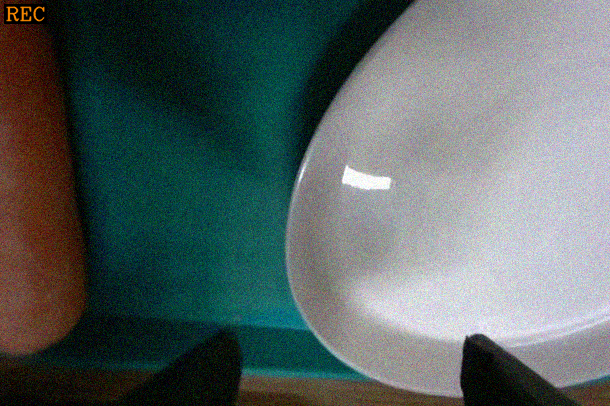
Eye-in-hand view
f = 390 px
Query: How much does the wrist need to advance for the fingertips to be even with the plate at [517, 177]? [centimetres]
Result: It's 4.7cm.
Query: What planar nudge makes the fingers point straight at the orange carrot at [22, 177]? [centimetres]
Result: Approximately 8.0cm to the left and 3.9cm up.
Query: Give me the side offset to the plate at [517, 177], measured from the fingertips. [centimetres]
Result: Close to 5.5cm to the right.
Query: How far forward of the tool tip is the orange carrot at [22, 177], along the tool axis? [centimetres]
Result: That'd be 1.6cm.
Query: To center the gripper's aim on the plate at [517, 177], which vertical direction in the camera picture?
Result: Head up to aim at the plate at [517, 177].
